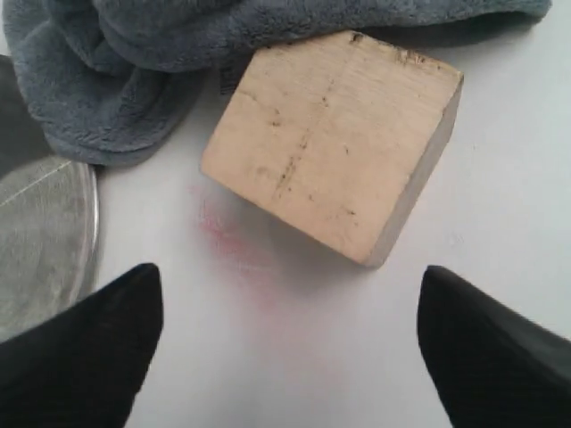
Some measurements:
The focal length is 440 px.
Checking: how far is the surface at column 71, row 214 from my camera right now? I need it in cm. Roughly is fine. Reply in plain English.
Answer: The surface at column 71, row 214 appears at a camera distance of 29 centimeters.
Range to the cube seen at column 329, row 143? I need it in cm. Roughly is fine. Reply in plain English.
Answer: Along the camera's viewing axis, the cube seen at column 329, row 143 is 17 centimeters out.
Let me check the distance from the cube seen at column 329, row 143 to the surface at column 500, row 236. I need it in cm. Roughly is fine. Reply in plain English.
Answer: The estimated distance from the surface at column 500, row 236 to the cube seen at column 329, row 143 is 11 centimeters.
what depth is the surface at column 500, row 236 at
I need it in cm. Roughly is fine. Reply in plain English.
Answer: Measured from the camera, the surface at column 500, row 236 is 22 centimeters away.
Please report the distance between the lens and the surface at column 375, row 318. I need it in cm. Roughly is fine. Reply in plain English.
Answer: The distance between the lens and the surface at column 375, row 318 is 23 centimeters.
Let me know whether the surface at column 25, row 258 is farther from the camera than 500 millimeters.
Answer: No.
